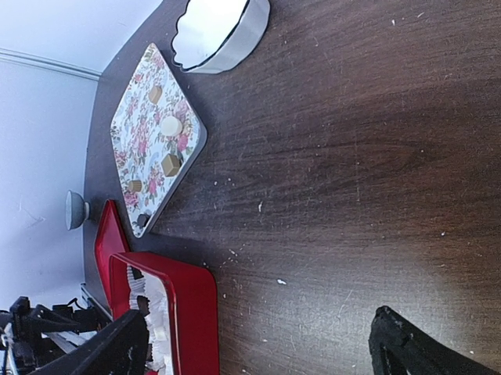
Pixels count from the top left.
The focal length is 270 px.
Can you tell me how I should move the hand, sideways, vertically and forward or back, to get to the white fluted bowl seen at (220, 31)? Answer in a sentence. That's 0.045 meters left, 0.148 meters up and 0.286 meters forward.
Say whether the arm needs to shift left or right to align with the flowered tray seen at (142, 146). Tell me briefly. Left, that's it.
